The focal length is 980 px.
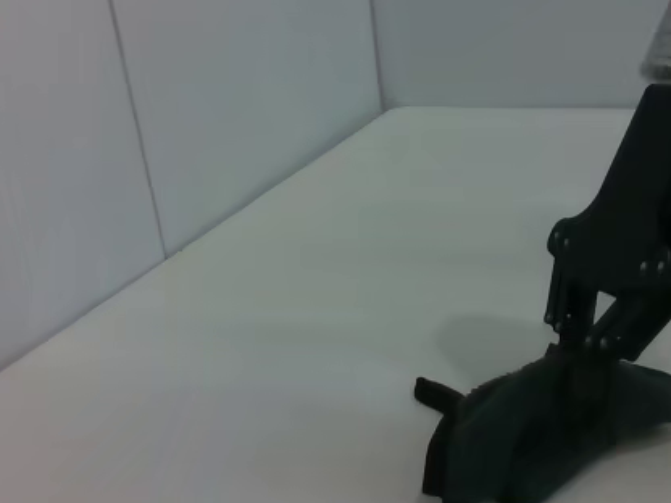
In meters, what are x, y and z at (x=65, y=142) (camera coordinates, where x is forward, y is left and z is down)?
(0.625, 0.170, -0.069)

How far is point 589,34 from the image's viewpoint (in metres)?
0.92

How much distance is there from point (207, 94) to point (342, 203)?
141 mm

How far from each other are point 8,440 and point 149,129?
0.833ft

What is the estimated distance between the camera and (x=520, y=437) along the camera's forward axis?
16.73 inches

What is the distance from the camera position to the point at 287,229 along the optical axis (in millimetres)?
762

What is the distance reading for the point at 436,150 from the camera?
898 millimetres

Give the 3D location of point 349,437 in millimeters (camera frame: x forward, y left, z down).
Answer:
(494, -7, 94)

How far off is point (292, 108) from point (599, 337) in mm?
488

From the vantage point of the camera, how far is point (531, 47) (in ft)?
3.11

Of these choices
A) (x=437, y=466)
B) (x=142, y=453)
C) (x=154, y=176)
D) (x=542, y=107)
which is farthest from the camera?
(x=542, y=107)

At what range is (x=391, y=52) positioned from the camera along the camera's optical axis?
101.1 centimetres

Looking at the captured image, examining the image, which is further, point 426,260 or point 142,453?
point 426,260

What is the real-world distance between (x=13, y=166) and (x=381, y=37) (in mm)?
509

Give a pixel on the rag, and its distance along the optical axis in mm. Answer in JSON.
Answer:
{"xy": [552, 426], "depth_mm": 432}

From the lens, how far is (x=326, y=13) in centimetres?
90.7

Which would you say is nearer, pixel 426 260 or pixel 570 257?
pixel 570 257

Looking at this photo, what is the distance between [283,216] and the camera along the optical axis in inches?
31.06
